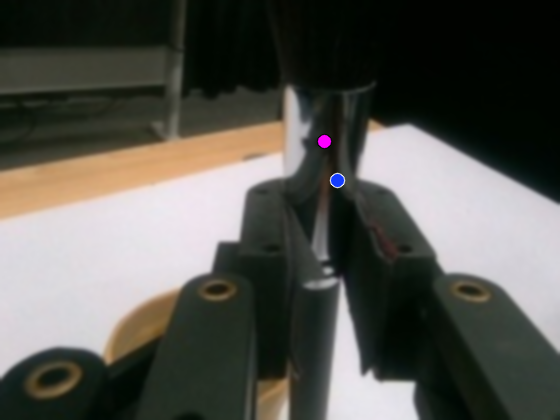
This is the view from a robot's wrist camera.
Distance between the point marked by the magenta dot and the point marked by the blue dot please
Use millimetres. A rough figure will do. about 9 mm
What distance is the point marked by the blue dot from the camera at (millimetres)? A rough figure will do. about 88 mm
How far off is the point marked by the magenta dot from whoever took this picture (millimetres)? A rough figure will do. about 84 mm
